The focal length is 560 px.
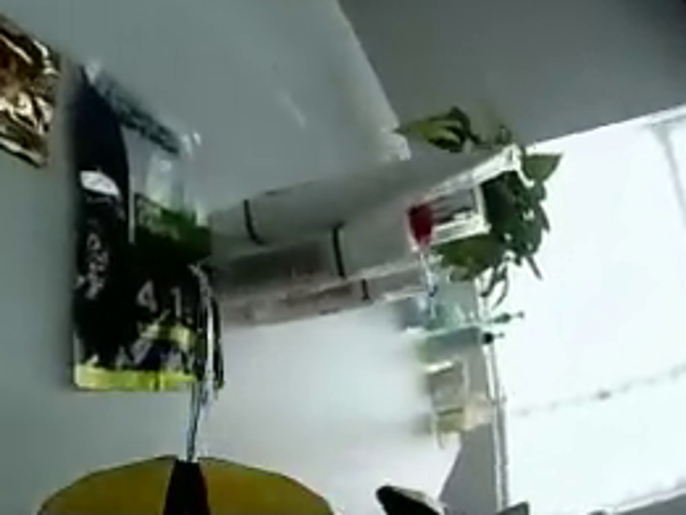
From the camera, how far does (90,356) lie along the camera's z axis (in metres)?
0.20

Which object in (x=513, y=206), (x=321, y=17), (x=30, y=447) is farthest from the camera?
(x=513, y=206)

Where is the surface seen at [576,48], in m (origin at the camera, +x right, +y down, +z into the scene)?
(1.232, -0.969, 2.475)

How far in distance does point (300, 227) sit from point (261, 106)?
0.23 m

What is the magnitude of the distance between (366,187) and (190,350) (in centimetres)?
12.4

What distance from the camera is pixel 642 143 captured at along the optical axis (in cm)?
238.9

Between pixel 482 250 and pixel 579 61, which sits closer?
pixel 482 250

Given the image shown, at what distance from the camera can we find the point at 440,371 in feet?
4.27

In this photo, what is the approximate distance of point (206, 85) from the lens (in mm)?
374

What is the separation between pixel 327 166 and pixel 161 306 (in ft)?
1.43

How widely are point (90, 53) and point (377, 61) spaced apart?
264.3cm

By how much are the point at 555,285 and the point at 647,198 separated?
0.62 meters

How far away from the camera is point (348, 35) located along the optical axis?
1255mm

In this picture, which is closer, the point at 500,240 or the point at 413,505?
the point at 413,505

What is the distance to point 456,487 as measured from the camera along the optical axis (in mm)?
2423

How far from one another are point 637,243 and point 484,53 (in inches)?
45.87

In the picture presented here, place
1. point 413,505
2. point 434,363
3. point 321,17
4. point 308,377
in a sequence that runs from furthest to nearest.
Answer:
point 434,363 > point 321,17 > point 308,377 > point 413,505

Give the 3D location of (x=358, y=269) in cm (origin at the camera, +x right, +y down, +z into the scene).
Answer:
(0.9, 0.6, 29.7)

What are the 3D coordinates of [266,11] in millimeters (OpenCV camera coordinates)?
(-76, -277, 582)

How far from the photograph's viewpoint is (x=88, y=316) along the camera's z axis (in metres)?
0.21

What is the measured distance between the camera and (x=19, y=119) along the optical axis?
18.5cm

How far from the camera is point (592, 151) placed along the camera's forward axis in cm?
245.1
